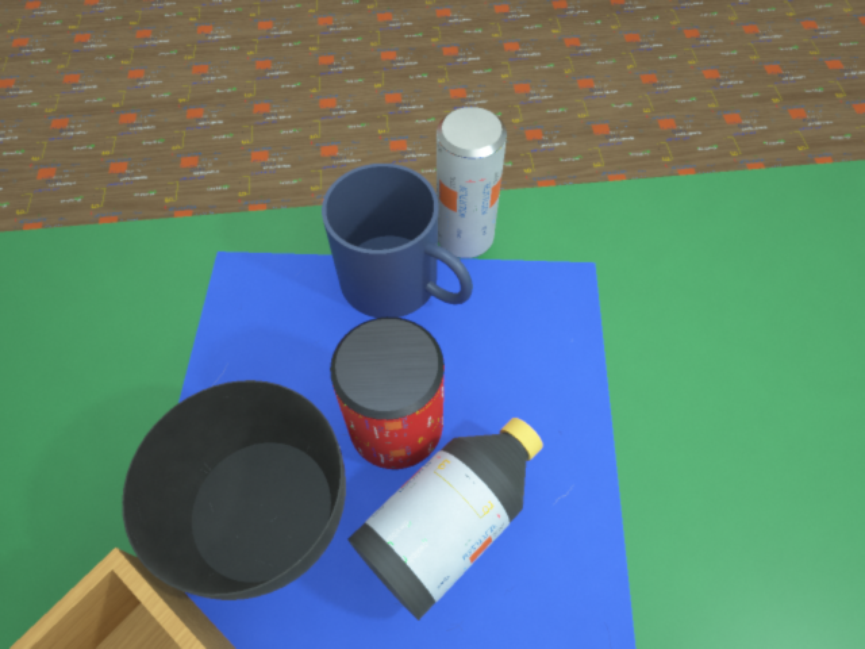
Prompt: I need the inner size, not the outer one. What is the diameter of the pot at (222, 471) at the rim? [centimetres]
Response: 14 centimeters.

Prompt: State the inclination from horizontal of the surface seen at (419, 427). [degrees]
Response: 90 degrees.

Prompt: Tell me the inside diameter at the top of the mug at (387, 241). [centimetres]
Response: 8 centimeters.

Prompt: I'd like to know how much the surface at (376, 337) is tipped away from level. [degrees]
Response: 0 degrees.

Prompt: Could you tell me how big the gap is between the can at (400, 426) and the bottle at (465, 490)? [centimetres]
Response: 1 centimeter.

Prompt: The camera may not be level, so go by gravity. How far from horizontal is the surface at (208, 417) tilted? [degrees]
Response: 82 degrees.

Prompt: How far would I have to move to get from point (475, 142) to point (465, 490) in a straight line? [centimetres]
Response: 25 centimeters.

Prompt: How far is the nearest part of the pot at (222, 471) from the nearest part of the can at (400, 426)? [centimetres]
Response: 1 centimeter.

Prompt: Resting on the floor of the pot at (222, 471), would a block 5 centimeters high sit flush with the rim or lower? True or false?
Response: True.

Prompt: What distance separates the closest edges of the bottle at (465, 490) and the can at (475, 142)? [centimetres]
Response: 17 centimeters.

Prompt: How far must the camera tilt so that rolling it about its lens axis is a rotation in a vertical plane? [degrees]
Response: 60 degrees.

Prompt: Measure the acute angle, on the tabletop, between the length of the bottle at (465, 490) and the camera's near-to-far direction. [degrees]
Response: 46 degrees.

